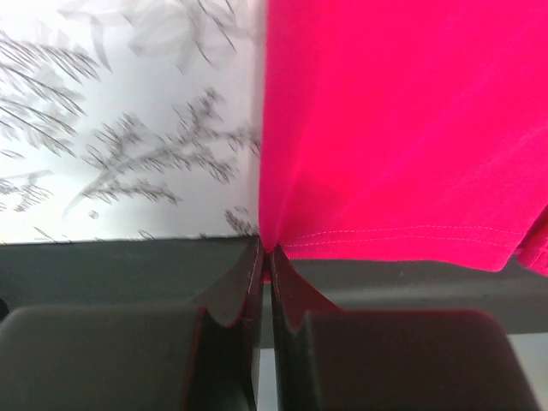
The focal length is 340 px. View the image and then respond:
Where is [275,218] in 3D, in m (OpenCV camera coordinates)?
(0.003, 0.004, 0.136)

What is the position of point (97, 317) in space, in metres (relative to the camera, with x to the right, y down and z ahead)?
(-0.017, 0.011, 0.033)

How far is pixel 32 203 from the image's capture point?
12.6 centimetres

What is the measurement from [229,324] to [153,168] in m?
0.09

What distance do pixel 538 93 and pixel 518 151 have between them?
2.2cm

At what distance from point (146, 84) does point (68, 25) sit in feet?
0.07

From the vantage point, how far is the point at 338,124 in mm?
107

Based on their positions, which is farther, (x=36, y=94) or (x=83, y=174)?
(x=83, y=174)

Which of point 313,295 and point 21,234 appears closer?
point 313,295

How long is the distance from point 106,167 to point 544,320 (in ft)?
0.93

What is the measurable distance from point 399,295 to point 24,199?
0.19m

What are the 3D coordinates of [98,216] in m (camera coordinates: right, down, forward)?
(-0.067, 0.003, 0.133)

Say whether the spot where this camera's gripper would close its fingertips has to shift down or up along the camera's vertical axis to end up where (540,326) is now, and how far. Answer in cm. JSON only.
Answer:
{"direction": "down", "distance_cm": 6.5}

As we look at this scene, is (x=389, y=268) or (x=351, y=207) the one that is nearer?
(x=351, y=207)

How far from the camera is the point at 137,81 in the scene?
3.72 inches

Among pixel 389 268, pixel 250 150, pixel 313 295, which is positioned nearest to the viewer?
pixel 313 295

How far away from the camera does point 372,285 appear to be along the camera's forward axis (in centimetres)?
18.1

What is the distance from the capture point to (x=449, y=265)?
0.555 feet

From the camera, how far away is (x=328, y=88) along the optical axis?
0.10 meters

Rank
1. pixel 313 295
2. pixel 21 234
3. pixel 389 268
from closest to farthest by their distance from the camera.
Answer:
pixel 313 295
pixel 21 234
pixel 389 268

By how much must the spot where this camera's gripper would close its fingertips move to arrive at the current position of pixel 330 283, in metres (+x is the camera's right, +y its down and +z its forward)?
(0.034, 0.022, 0.027)

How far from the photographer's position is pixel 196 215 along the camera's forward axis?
13.5 cm

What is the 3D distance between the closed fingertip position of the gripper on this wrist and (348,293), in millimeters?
64

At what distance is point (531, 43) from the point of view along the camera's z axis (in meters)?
0.09

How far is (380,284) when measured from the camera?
0.594 feet

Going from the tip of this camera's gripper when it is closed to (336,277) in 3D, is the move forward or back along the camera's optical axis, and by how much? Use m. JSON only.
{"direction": "forward", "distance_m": 0.024}

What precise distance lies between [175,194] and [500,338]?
112 mm
